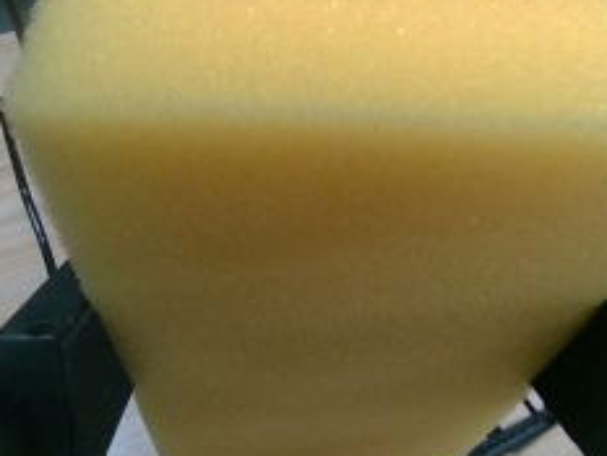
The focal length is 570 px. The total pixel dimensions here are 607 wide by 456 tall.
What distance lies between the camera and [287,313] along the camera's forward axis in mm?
66

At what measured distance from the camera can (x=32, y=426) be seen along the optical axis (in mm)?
68

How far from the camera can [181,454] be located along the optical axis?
113mm

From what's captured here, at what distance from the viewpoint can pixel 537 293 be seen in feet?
0.215

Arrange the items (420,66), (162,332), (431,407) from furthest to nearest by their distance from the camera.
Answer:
(431,407) > (162,332) > (420,66)

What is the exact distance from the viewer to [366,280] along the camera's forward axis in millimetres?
61

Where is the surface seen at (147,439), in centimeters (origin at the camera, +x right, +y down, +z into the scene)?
(-5.6, 7.5, 19.7)

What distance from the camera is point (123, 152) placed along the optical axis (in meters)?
0.043

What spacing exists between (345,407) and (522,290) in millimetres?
38

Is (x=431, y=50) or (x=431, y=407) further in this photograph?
(x=431, y=407)

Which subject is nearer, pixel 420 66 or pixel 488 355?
pixel 420 66

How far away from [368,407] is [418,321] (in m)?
0.028

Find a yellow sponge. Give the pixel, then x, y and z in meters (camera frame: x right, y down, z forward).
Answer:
(376, 199), at (0.006, -0.002, 0.050)

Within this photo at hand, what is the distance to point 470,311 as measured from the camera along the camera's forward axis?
0.222 ft

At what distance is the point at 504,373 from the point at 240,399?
0.129 ft

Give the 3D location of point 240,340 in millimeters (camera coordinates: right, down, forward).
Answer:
(-8, 14, 71)

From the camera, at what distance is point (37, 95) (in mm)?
41
